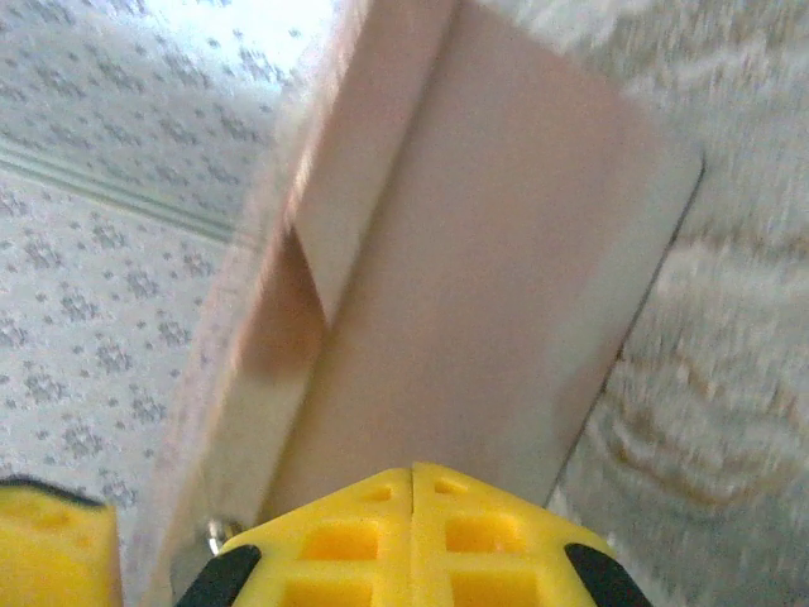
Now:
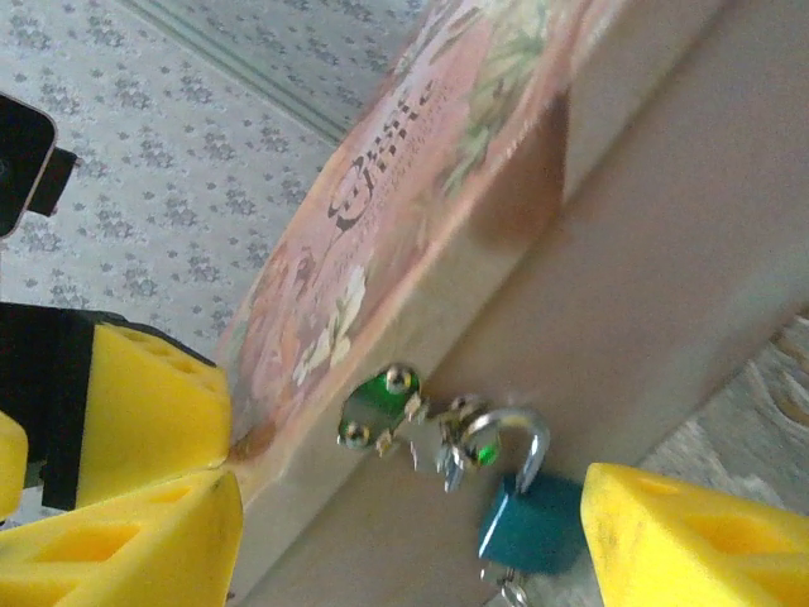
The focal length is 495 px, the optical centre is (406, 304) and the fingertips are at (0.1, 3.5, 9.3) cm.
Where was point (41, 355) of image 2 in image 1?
out of view
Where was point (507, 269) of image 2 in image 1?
[298, 398]
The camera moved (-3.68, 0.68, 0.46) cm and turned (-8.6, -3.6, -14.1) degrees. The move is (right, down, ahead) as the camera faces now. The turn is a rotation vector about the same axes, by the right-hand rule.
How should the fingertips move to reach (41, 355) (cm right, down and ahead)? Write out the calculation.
Same point in image 1: out of view, so can't triangulate
Depth by eye ≈ 16.0 cm
Right of the camera ≈ -12.0 cm
Down from the camera ≈ 1.7 cm
Offset = (right, down, depth) - fingertips = (-12.0, 1.7, 16.0) - (0.1, 3.5, 9.3) = (-12.1, -1.8, 6.7) cm
Between the fingers? no
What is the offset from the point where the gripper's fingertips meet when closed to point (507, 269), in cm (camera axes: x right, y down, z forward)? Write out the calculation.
Same point in image 1: (298, 398)
Lens distortion: small
Corrected for the turn = (298, 398) rotated by (8.6, 3.6, 14.1) degrees = (321, 298)
Disparity in x = 321 - 507 = -186 px
Pixels from centre = 321 - 406 = -85 px
Depth = (focal length · move right - pixels from centre · move ahead) / disparity = (495 · (-3.68) - (-85) · 0.46) / (-186) = (-1821.6 - (-39.1)) / (-186) = -1782.5 / (-186) = 9.6 cm
Right of the camera = (x - centre x) · depth / focal length = (507 - 406) · 9.6 / 495 = 2.0 cm
Down from the camera = (y - centre y) · depth / focal length = (269 - 304) · 9.6 / 495 = -0.7 cm
Offset = (right, down, depth) - fingertips = (2.0, -0.7, 9.6) - (0.1, 3.5, 9.3) = (1.9, -4.2, 0.3) cm
Between the fingers? no
